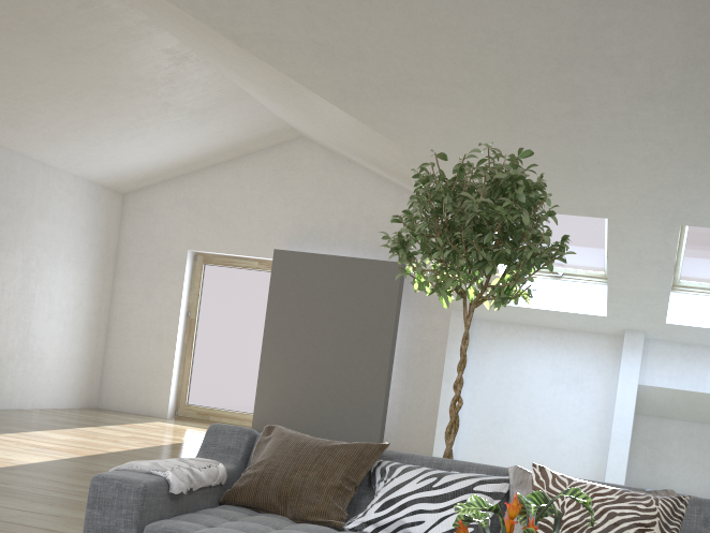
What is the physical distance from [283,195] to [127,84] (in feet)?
9.30

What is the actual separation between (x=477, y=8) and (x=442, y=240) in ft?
9.24

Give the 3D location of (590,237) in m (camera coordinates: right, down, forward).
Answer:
(2.24, -0.28, 9.02)

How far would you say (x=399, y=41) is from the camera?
672 centimetres

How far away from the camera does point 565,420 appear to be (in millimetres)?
9863

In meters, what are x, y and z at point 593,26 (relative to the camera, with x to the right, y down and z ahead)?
(1.50, -1.50, 6.12)

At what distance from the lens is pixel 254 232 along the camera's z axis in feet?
39.9

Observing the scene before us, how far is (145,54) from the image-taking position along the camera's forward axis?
9.24 metres

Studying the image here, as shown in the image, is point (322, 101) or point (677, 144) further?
point (322, 101)

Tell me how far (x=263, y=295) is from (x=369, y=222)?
66.5 inches

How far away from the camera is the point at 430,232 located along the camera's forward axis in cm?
396

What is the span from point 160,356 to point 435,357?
3.59 m

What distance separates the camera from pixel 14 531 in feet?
15.1

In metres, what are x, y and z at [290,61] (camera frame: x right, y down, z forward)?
(-0.46, -1.46, 7.23)

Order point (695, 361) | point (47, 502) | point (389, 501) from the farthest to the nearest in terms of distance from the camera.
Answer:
point (695, 361), point (47, 502), point (389, 501)

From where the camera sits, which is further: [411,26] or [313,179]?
[313,179]

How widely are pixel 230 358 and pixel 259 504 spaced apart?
8.82 metres

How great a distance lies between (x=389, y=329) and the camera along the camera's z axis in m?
11.1

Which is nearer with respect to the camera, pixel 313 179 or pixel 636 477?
pixel 636 477

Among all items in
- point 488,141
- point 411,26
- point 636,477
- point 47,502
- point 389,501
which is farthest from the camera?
point 636,477

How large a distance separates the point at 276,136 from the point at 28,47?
3727mm

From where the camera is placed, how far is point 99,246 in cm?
1231

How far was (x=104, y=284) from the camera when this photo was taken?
12.5m
